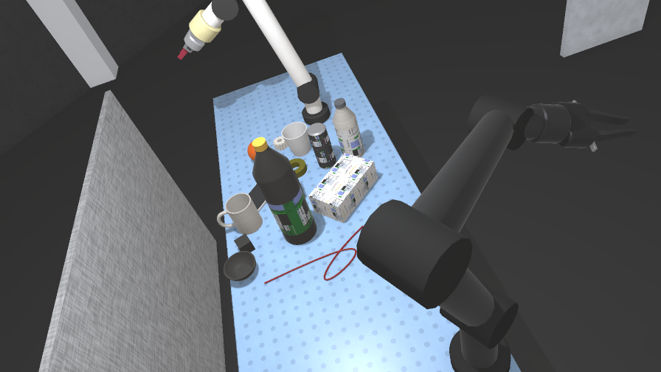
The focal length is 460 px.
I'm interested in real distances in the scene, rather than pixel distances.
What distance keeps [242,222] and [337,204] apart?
25.7 cm

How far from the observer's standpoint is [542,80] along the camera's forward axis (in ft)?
8.275

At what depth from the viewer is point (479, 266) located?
1838 mm

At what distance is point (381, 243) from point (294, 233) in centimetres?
67.5

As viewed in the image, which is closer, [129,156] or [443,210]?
[443,210]

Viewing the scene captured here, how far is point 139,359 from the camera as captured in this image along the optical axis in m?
1.206

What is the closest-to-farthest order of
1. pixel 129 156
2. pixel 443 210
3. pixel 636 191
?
pixel 443 210
pixel 129 156
pixel 636 191

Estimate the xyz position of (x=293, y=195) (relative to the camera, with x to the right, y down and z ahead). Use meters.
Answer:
(-0.084, 0.023, 1.043)

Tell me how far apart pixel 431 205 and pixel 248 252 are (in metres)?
0.716

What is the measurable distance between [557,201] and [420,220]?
173.7cm

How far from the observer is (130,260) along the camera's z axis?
53.23 inches

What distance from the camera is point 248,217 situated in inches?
46.36

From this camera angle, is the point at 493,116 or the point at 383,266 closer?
the point at 383,266

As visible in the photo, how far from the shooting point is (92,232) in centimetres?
120.1

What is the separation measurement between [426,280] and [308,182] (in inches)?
35.11

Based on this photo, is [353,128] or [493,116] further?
[353,128]

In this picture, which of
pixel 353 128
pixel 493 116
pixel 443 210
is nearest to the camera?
pixel 443 210

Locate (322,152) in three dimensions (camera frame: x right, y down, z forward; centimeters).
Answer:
(-2.4, -9.4, 126.9)

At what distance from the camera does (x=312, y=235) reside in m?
1.150

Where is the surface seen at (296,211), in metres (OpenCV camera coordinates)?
(-0.081, 0.060, 1.070)

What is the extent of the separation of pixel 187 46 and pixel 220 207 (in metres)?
1.315

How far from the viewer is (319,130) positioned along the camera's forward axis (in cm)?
123.1

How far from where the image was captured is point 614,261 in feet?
5.624
